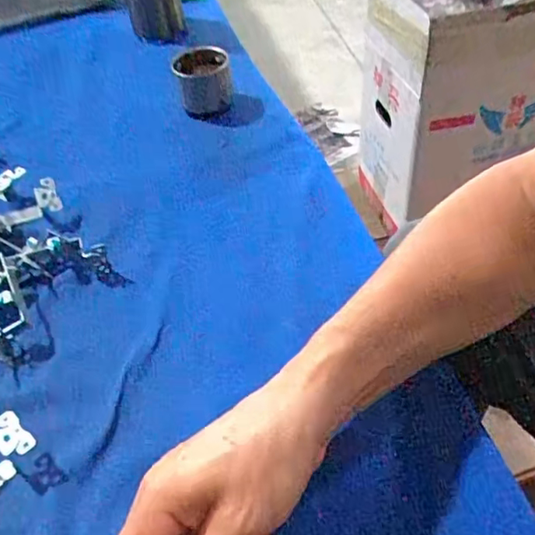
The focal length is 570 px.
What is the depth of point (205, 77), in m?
0.600
